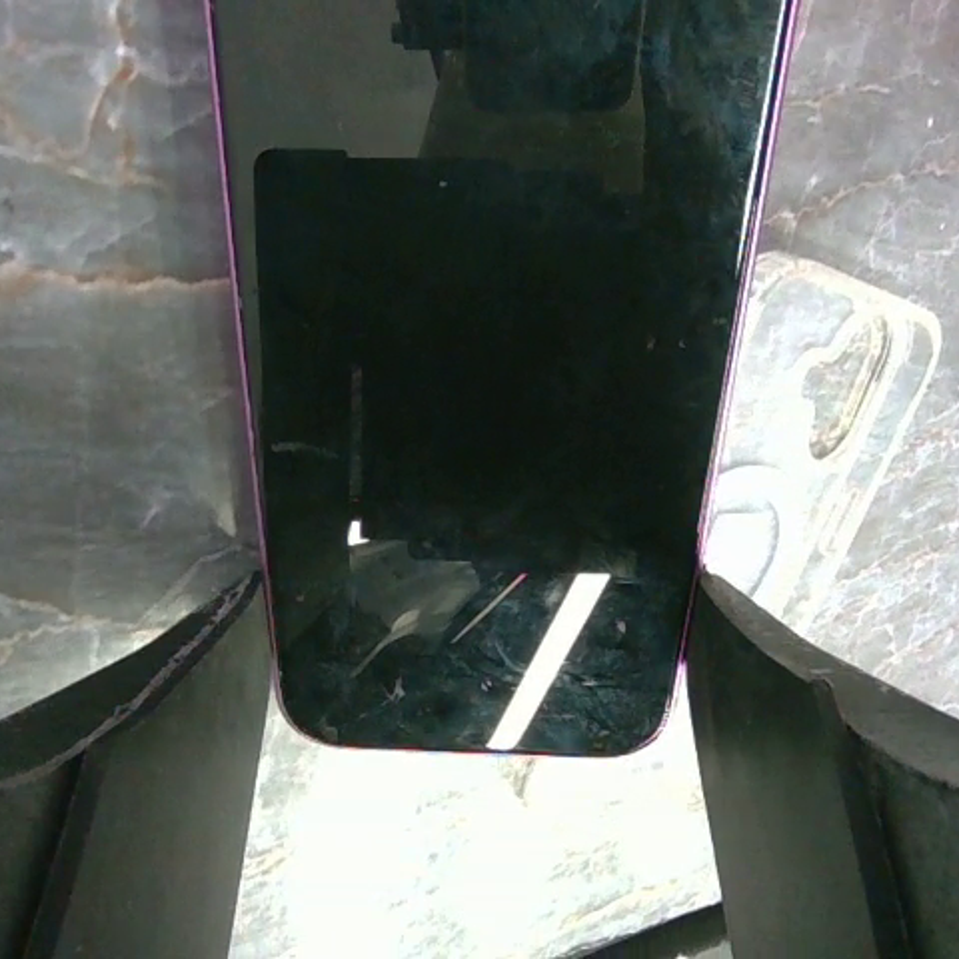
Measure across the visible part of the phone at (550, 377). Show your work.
Real size ≈ 6.8 cm
Edges: (246, 377), (726, 377)
Apparent size = 726 − 246 = 480 px
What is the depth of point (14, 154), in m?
0.11
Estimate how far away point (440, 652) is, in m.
0.14
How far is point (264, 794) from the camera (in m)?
0.17
